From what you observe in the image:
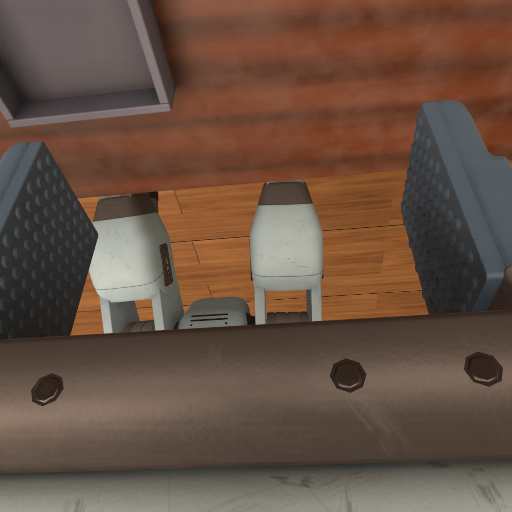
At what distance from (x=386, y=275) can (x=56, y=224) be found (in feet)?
6.715

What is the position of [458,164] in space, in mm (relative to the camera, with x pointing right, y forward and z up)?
(42, 95, 19)

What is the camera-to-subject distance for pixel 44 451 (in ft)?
0.200

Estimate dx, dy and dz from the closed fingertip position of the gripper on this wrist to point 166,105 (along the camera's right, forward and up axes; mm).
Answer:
(-87, 347, 134)

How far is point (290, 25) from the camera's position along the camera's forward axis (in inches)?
17.89

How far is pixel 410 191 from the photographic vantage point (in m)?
0.123

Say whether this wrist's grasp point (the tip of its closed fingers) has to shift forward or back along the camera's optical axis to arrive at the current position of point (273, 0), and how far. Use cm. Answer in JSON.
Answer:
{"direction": "forward", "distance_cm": 30.7}

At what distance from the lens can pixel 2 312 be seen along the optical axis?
0.321 feet

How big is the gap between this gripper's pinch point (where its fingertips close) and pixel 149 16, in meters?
0.371

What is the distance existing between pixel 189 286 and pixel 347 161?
162.5cm

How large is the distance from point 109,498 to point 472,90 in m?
0.564

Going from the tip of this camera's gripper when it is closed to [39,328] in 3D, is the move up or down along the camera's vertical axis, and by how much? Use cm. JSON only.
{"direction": "down", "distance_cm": 4.0}

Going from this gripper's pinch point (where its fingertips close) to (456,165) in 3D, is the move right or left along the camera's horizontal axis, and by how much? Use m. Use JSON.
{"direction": "right", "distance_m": 0.047}

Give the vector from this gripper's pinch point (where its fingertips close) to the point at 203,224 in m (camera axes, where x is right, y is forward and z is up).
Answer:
(-0.200, 1.669, 0.101)

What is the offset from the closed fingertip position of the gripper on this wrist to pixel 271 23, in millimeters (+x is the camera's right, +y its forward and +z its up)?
(21, 324, 208)

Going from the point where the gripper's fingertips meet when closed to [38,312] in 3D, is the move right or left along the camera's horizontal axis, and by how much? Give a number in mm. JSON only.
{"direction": "left", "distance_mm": 47}

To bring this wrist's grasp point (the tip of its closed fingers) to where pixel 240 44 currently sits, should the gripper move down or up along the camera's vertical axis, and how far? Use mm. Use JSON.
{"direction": "up", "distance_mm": 195}

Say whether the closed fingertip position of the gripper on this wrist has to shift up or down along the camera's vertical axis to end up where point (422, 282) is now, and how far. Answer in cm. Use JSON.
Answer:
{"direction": "down", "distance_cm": 2.9}

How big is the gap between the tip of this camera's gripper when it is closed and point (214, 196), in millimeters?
1568

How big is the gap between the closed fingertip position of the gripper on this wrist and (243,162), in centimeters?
47.2
